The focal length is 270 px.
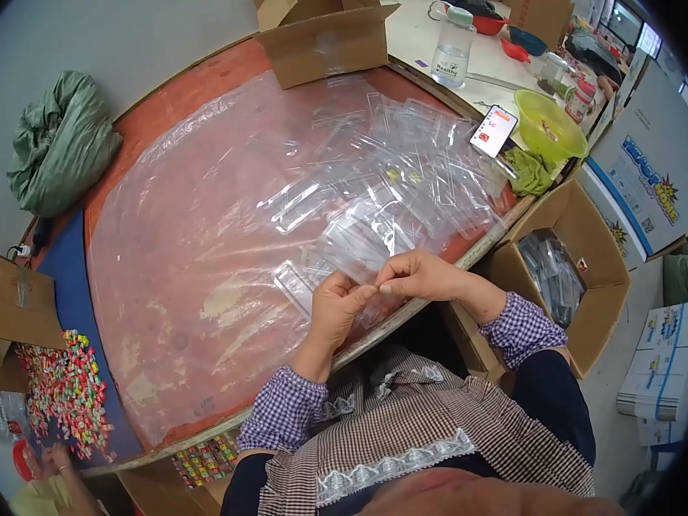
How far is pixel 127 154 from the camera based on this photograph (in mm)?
588

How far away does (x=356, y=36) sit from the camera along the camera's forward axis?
0.493 metres

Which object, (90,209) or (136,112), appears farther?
(136,112)

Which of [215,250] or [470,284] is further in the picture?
[215,250]

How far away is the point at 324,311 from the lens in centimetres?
32.9

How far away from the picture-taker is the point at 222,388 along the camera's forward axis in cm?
38.6

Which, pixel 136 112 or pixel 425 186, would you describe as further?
pixel 136 112

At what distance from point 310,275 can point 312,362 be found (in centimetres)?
15.5

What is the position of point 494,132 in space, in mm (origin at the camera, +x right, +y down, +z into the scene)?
(370, -300, 510)

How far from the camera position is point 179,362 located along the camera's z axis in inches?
15.88

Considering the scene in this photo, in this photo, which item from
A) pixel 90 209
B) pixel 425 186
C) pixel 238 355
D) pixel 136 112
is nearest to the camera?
pixel 238 355

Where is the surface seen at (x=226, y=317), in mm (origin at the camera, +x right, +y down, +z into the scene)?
(-208, 107, 429)

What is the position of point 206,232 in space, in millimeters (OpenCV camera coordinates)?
(-281, -53, 487)

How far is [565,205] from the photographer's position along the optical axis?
0.514m

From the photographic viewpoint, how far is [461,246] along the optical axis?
1.436ft

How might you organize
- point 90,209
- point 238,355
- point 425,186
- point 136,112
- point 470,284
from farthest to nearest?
point 136,112, point 90,209, point 425,186, point 238,355, point 470,284

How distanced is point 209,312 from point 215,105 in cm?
57.4

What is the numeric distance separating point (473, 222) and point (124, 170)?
935mm

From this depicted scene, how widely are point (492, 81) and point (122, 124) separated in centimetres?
134.4

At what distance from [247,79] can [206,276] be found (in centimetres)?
63.3

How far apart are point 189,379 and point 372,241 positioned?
423mm

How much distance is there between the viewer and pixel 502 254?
1.385 ft

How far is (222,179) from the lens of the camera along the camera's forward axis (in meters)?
0.524
